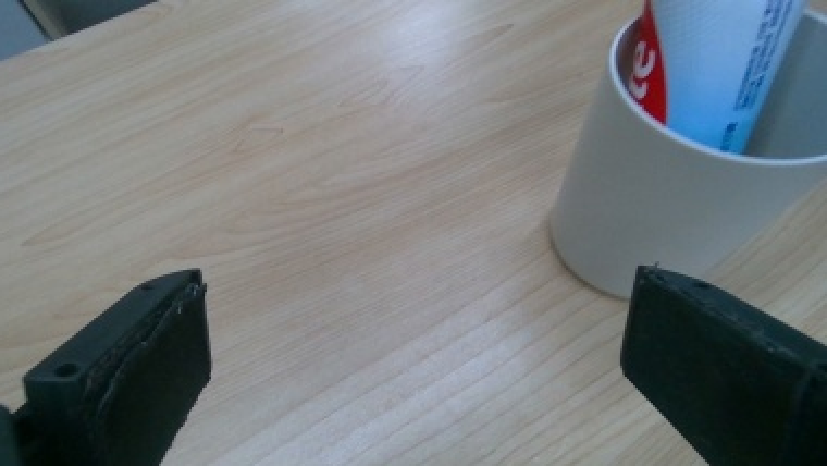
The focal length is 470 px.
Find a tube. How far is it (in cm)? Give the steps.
Location: (714, 59)
Opposite edges: (638, 27), (772, 80)
Size in the image = sqrt((772 - 638)^2 + (80 - 27)^2) = 144 px
Real size ≈ 4.4 cm
Depth = focal length * real size / size in the image = 470 * 4.4 / 144 = 14.4 cm
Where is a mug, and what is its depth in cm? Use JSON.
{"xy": [667, 190], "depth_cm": 14.7}
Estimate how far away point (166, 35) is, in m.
0.343
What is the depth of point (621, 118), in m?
0.146
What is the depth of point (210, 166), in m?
0.274
